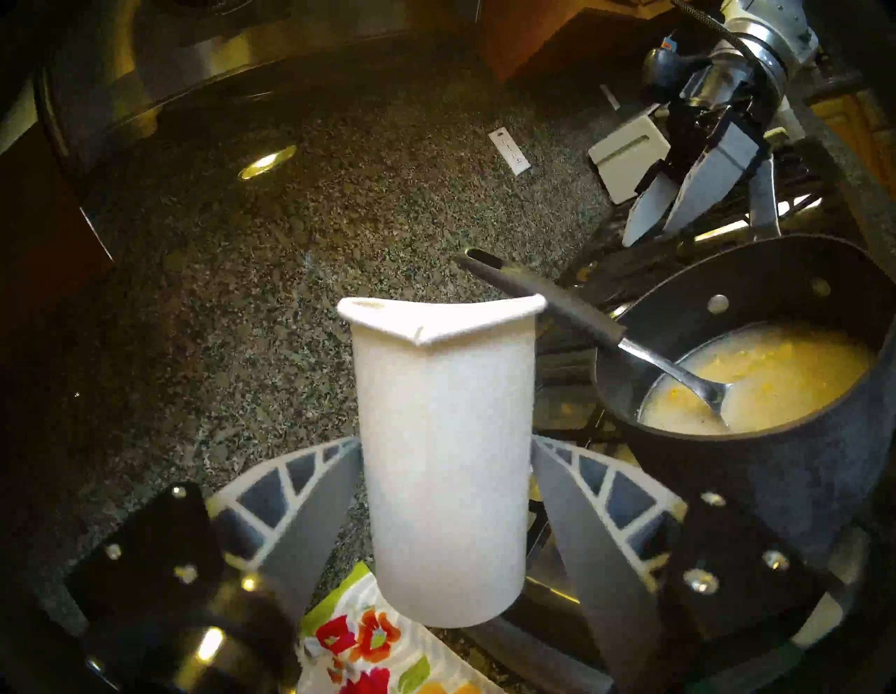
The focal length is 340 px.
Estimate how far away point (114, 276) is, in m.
0.336
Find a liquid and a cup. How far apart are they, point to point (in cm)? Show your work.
Liquid: pixel (780, 381), depth ≈ 15.5 cm
Cup: pixel (443, 460), depth ≈ 8.9 cm
Offset across the image ≈ 18.2 cm
Depth offset = 15.5 − 8.9 = 6.6 cm
Distance = √(offset across the image² + depth offset²) = √(18.2² + 6.6²) = 19.4 cm
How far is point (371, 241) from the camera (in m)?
0.532
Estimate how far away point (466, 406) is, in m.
0.086
